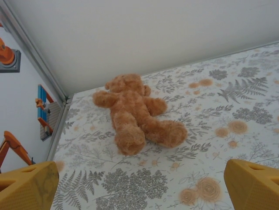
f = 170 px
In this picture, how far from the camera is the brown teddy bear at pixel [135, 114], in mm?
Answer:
About 432 mm
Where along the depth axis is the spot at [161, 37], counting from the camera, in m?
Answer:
About 0.644 m
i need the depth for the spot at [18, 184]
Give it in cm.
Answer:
About 6.9 cm
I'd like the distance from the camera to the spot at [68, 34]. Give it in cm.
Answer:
About 61.0 cm
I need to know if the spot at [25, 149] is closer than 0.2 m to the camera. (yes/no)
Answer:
No
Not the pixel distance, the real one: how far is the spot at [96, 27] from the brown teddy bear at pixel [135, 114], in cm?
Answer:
About 36.9 cm
